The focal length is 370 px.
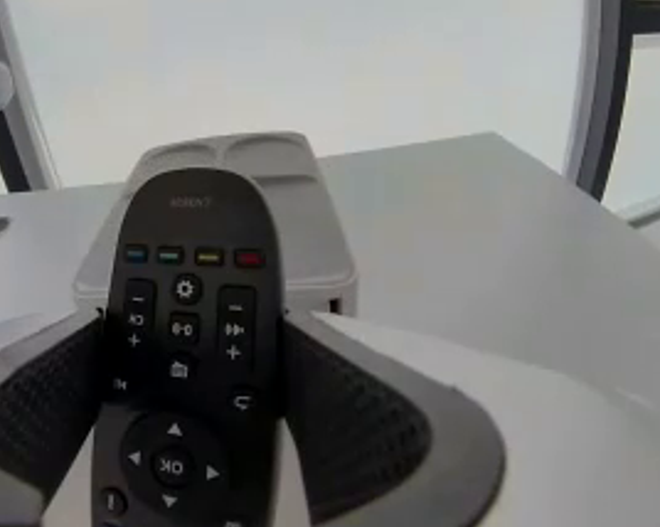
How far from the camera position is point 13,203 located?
0.45 m

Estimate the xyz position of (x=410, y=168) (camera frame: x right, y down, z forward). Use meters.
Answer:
(0.115, -0.126, 0.530)

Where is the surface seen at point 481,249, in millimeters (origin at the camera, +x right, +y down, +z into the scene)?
(154, -9, 403)

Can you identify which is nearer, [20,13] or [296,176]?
[296,176]

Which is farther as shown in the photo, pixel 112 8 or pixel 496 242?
pixel 112 8

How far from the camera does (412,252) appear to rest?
40.0cm

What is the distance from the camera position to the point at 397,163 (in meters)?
0.54

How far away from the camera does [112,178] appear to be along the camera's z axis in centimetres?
84.7

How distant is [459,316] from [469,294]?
0.096ft

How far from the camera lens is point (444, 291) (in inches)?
14.17

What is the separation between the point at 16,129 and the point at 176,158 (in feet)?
2.09

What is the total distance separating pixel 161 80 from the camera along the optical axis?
0.72m

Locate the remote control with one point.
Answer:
[183, 417]

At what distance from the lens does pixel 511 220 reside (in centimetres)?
43.7

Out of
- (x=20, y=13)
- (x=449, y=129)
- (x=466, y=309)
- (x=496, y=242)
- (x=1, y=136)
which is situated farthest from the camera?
(x=449, y=129)

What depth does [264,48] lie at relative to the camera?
0.74 metres

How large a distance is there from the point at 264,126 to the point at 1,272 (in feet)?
2.25

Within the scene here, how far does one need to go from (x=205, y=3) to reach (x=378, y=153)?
509 mm
